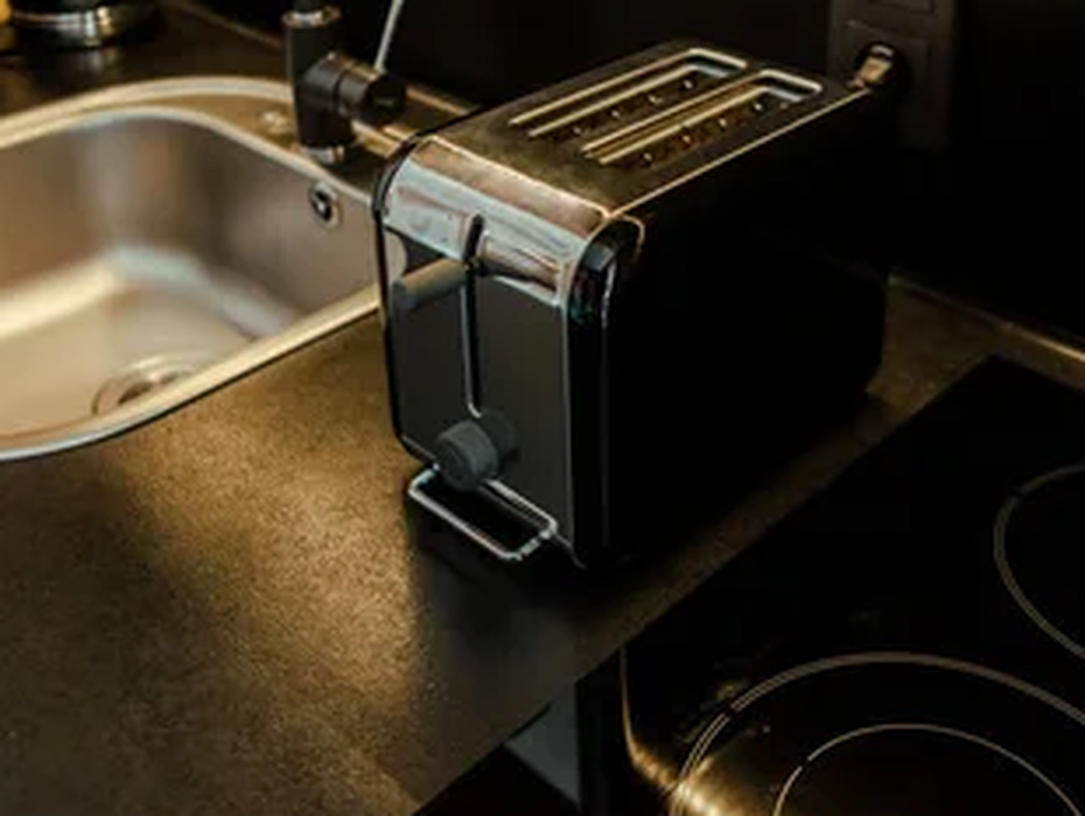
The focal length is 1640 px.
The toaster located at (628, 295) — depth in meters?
0.653 metres
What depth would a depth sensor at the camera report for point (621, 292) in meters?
0.650 metres
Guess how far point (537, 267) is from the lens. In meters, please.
0.662 metres
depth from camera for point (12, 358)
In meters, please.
1.115 metres
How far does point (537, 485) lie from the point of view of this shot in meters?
0.704 metres
